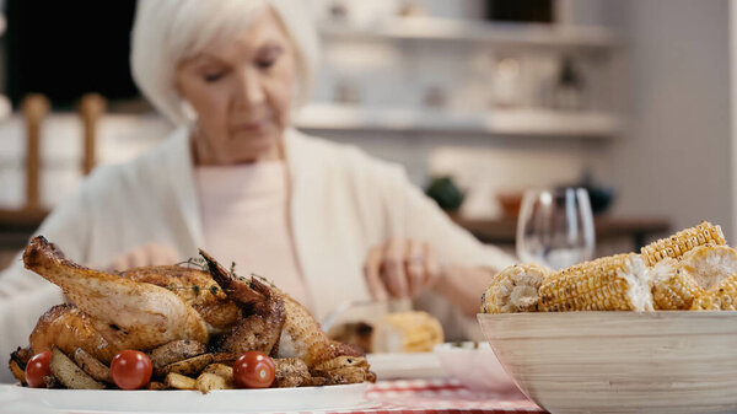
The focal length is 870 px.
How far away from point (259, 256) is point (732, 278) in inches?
57.2

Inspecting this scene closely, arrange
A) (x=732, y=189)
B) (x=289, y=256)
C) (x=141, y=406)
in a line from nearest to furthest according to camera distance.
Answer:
(x=141, y=406)
(x=289, y=256)
(x=732, y=189)

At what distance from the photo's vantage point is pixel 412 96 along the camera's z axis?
159 inches

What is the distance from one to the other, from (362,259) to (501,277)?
1527mm

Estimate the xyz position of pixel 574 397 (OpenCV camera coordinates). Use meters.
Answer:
(0.14, 0.13, 0.57)

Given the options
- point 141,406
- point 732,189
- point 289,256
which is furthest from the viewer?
point 732,189

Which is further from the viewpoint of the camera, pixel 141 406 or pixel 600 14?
pixel 600 14

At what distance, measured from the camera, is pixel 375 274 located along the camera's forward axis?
4.67ft

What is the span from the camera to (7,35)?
363cm

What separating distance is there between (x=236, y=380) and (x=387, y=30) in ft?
10.9

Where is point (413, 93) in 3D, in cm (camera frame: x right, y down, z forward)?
(21, -53, 404)

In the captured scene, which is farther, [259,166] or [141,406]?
[259,166]

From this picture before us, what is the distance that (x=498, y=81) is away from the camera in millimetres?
4027

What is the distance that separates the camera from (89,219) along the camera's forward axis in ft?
6.56

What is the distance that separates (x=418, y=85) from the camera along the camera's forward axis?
13.2 ft

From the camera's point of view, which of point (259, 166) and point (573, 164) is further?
point (573, 164)

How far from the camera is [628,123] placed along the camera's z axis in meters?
4.14

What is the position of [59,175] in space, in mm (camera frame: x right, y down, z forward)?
(-1323, -137, 3709)

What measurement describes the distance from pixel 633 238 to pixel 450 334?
2.05 meters

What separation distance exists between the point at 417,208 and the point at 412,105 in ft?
6.45

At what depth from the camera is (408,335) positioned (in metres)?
1.23

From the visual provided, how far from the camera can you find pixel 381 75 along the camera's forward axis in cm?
401

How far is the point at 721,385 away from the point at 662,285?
7 cm
